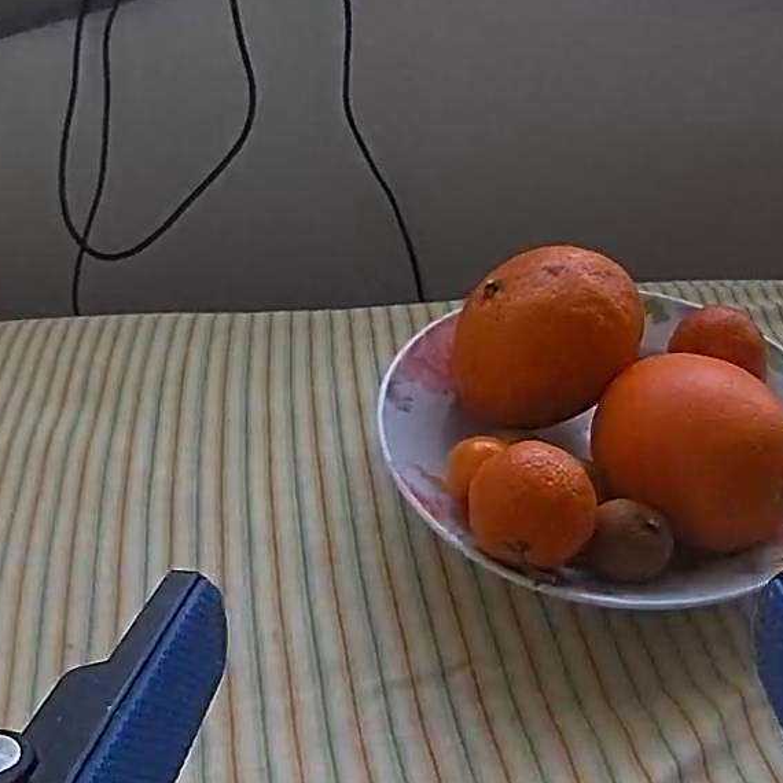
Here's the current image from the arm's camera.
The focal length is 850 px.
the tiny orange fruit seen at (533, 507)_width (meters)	0.04
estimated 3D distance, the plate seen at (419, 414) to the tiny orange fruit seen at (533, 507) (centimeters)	9
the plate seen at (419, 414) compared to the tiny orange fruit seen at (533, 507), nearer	tiny orange fruit
